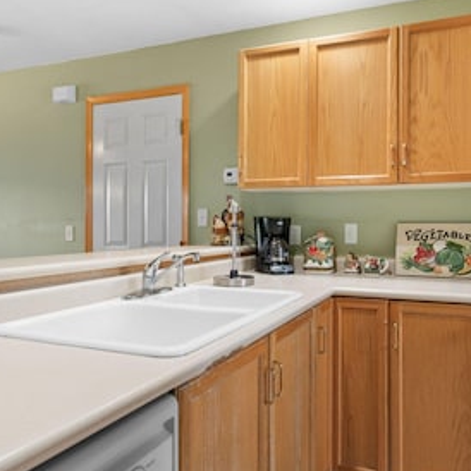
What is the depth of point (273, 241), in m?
2.54
